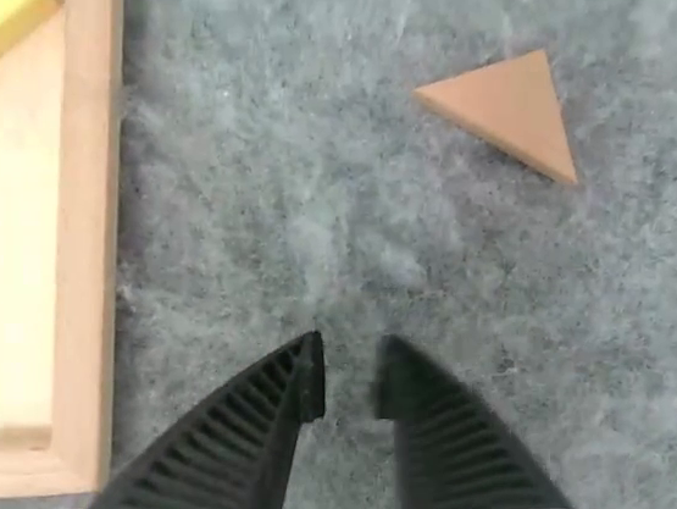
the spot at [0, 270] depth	129 millimetres
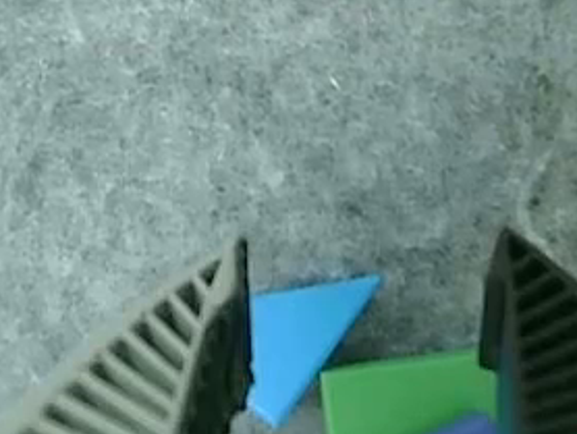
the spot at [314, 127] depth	182 millimetres
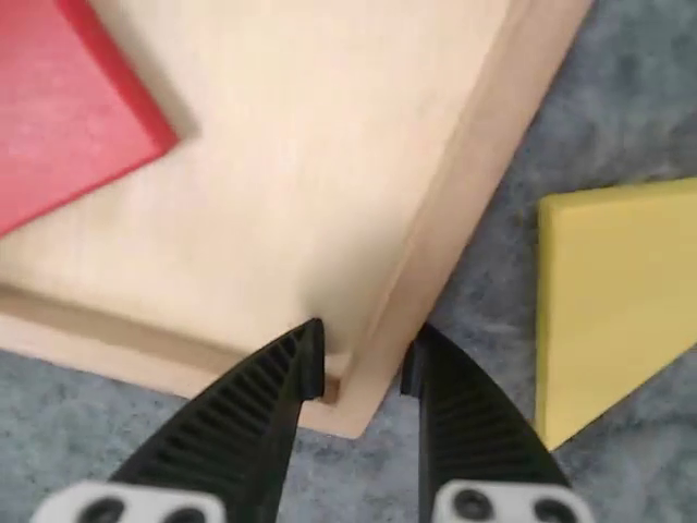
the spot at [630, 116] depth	97 millimetres
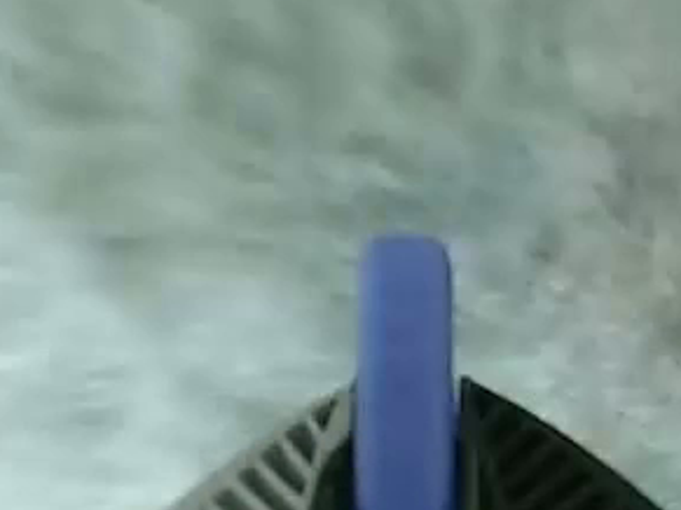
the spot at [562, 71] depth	116 millimetres
